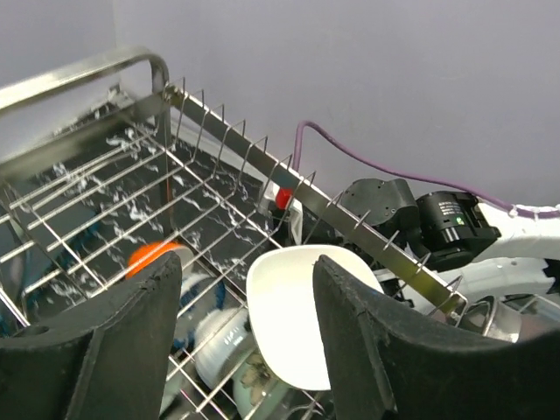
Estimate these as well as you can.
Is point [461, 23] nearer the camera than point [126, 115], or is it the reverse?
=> Point [126, 115].
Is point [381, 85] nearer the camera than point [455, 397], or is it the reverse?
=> Point [455, 397].
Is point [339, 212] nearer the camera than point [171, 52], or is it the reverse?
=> Point [339, 212].
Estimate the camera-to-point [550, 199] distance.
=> 68.4 cm.
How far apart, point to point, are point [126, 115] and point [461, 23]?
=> 49.6 cm.
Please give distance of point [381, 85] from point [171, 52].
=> 46.6 cm.
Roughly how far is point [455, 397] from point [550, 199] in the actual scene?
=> 77.1 cm.
